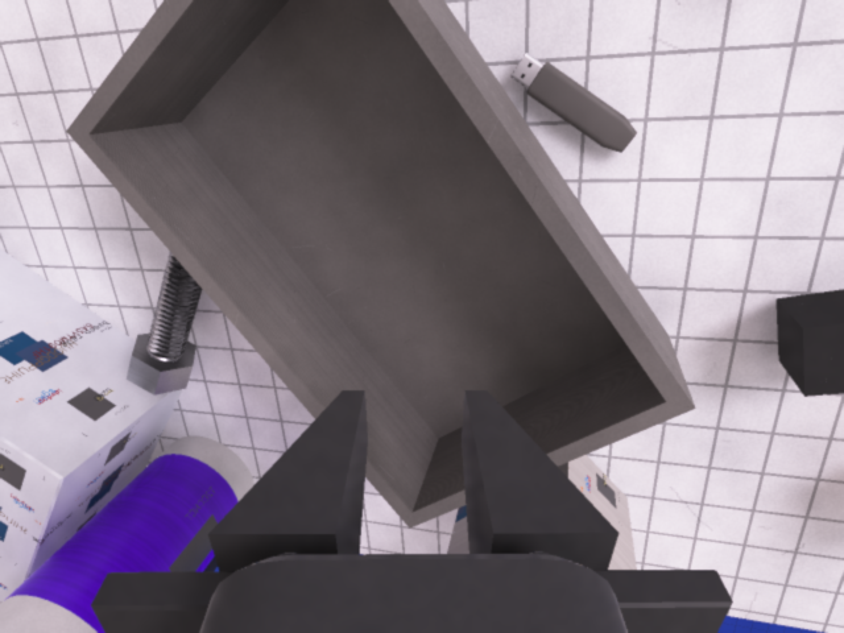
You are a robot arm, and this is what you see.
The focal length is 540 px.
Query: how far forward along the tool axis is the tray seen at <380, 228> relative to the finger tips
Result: 9.3 centimeters
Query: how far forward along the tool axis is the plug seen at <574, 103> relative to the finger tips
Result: 7.8 centimeters
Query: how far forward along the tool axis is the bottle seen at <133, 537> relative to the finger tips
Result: 4.5 centimeters
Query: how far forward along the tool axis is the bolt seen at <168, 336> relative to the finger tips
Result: 9.5 centimeters
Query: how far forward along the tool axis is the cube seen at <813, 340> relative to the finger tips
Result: 3.5 centimeters
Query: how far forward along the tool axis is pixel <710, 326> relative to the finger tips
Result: 6.2 centimeters
